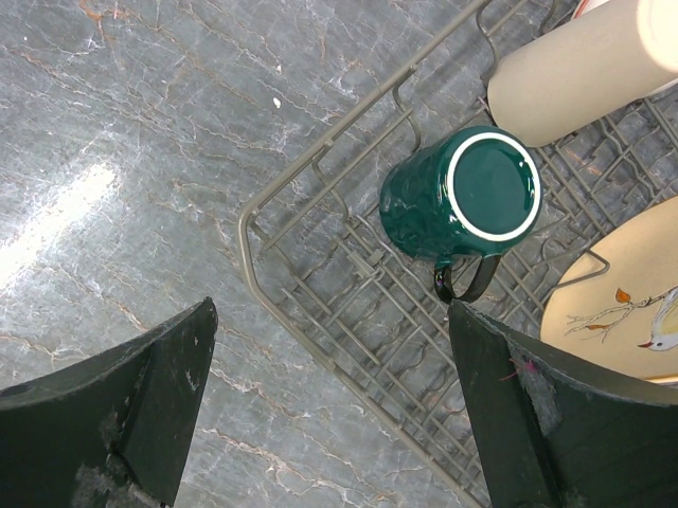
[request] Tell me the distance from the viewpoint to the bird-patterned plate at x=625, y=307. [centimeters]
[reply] Estimated at 32.0 cm.
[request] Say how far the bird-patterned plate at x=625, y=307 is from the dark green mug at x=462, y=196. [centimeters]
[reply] approx 18.0 cm
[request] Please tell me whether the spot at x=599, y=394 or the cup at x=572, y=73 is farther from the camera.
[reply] The more distant is the cup at x=572, y=73.
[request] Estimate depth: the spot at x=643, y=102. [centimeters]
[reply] It's roughly 41.9 cm from the lens.
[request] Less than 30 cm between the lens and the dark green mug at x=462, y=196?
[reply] Yes
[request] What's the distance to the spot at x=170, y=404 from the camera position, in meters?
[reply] It's roughly 0.109 m from the lens.
